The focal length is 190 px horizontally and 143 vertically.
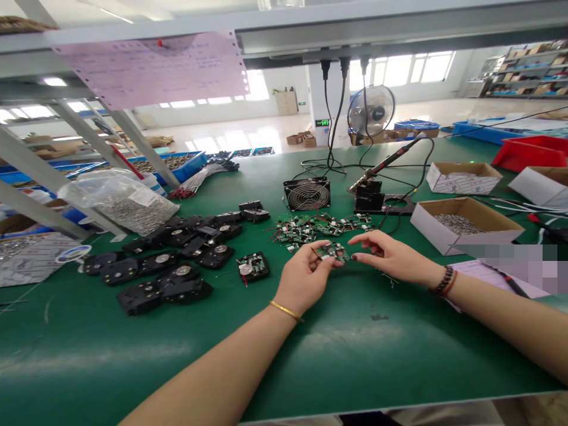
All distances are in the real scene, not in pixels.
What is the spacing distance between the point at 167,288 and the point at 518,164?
1.06 meters

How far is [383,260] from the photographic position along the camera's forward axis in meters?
0.27

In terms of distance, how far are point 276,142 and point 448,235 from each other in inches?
326.45

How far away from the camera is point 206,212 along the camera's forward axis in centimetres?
63.8

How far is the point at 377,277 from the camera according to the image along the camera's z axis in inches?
13.76

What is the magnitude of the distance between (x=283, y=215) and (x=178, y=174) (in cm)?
60.6

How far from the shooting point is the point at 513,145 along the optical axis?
0.53 meters

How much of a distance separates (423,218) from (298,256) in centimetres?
29.6

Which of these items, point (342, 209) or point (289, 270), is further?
point (342, 209)

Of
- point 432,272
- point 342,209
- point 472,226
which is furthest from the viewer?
point 342,209

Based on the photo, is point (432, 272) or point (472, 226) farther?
point (472, 226)

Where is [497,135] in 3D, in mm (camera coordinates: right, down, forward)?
(1011, -489, 763)

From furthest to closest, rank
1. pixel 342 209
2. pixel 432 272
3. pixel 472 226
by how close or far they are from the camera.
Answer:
1. pixel 342 209
2. pixel 472 226
3. pixel 432 272

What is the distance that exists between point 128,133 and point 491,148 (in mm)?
1529

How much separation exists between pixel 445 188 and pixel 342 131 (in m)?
3.20

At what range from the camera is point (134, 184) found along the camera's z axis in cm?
56.0

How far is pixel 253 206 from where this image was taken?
0.56 metres

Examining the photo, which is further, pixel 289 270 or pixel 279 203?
pixel 279 203

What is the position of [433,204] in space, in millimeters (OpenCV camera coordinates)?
(342, -25, 393)

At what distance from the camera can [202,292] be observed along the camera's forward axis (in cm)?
35.4

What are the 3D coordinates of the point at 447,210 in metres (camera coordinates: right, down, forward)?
(0.391, -0.006, 0.407)

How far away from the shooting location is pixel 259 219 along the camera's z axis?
0.53m

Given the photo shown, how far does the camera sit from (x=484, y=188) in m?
0.46
